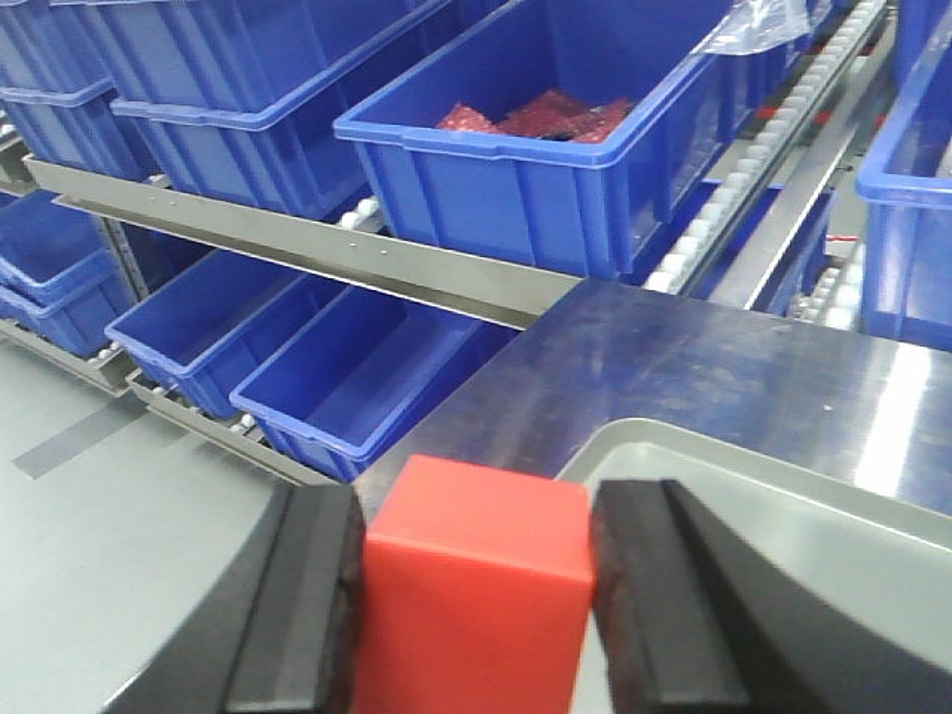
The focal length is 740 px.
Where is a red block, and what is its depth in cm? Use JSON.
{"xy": [481, 571], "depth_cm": 10.0}
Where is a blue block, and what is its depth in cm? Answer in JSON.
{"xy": [560, 207], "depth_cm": 70.2}
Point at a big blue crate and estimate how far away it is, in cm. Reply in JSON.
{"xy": [368, 368], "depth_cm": 151.4}
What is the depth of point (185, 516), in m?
1.588
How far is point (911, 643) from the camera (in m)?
0.371
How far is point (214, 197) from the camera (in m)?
1.093
